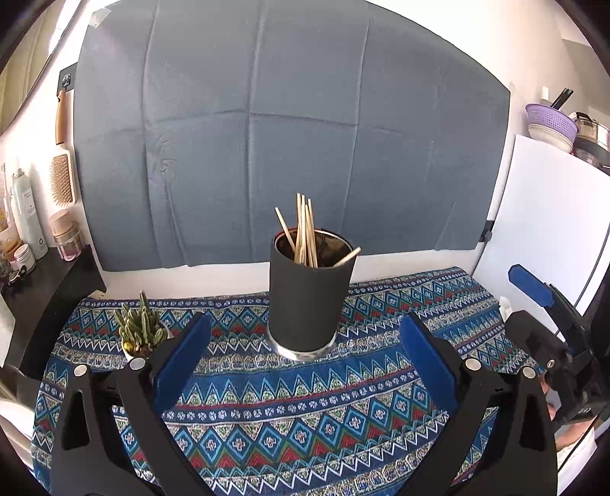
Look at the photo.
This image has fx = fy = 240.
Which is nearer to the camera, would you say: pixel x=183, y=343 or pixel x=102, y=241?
Pixel x=183, y=343
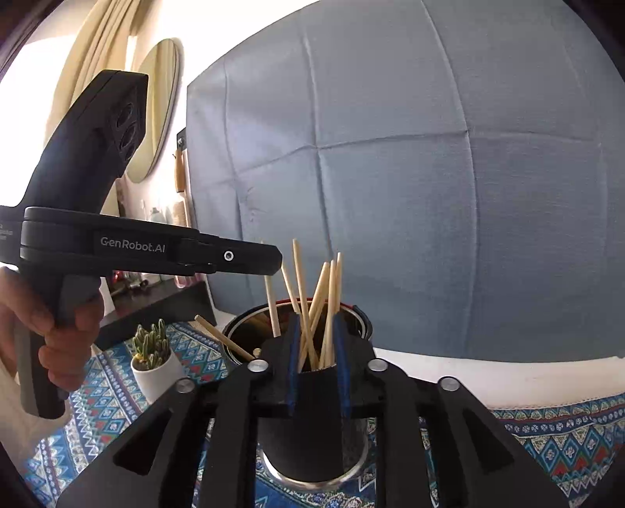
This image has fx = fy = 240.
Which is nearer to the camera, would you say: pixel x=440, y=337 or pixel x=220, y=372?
Pixel x=440, y=337
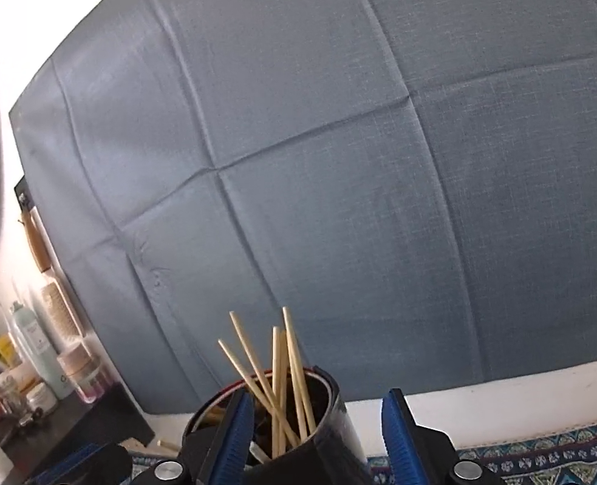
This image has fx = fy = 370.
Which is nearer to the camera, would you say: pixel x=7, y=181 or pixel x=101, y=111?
Pixel x=101, y=111
